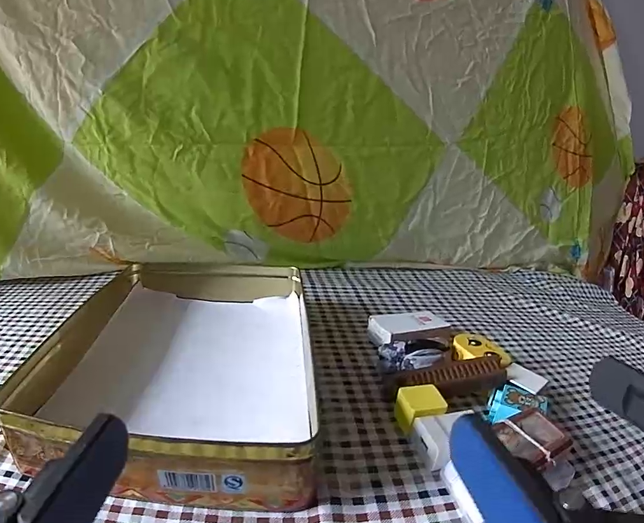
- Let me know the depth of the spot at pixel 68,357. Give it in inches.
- Approx. 10.1 in
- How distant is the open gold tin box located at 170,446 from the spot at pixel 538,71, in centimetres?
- Approx. 76.2 cm
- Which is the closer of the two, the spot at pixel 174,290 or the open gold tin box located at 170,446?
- The open gold tin box located at 170,446
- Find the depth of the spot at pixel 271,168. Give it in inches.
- Approx. 19.8 in
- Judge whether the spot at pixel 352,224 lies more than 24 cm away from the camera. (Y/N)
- Y
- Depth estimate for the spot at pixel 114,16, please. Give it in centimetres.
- Approx. 38.2 cm
